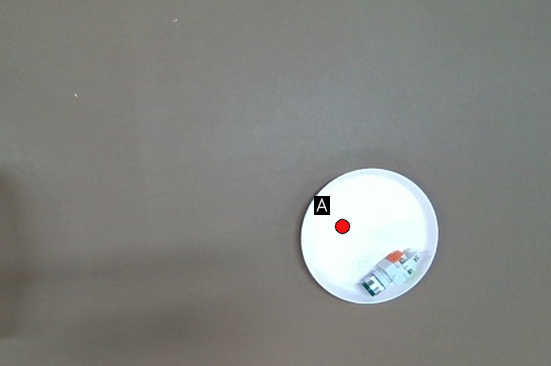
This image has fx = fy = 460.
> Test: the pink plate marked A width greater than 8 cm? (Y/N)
Y
